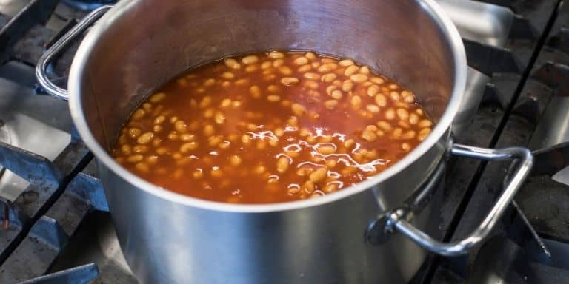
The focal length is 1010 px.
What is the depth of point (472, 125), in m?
0.789
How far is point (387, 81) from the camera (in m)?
0.814
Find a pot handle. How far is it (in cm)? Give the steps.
Pixel: (488, 220)
Edges: (418, 244), (530, 152)
Size in pixels = √((530 − 418)² + (244 − 152)²) = 145 px
Physical size ≈ 8.7 cm
Distance from the camera = focal length × physical size / size in pixels = 1010 × 8.7 / 145 = 60.6 cm
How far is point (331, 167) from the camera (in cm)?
72.2
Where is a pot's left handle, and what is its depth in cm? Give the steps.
Pixel: (61, 47)
Edges: (41, 86), (103, 6)
Size in pixels = √((103 − 41)² + (86 − 6)²) = 101 px
Physical size ≈ 7.0 cm
Distance from the camera = focal length × physical size / size in pixels = 1010 × 7.0 / 101 = 70.0 cm
